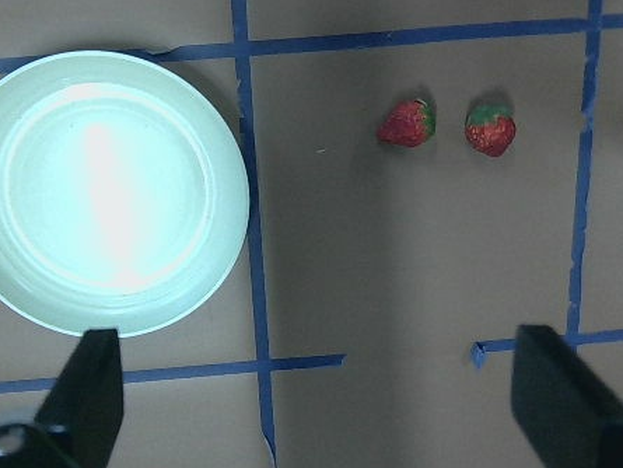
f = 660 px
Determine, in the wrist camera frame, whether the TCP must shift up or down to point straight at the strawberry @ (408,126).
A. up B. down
A. up
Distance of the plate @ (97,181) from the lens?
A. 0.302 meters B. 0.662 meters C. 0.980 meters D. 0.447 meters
D. 0.447 meters
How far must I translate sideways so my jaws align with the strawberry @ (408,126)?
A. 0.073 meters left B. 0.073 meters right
B. 0.073 meters right
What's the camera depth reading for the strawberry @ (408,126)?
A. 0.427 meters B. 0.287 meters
A. 0.427 meters
